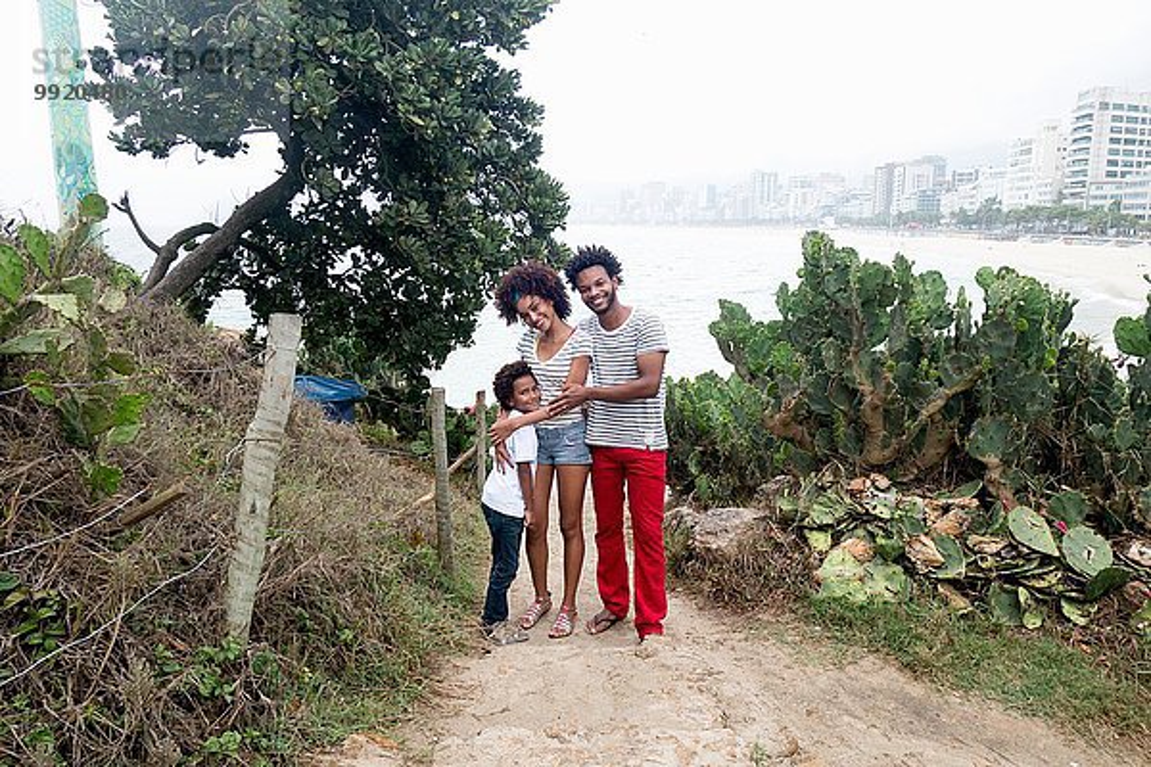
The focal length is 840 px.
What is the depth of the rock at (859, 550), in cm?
466.4
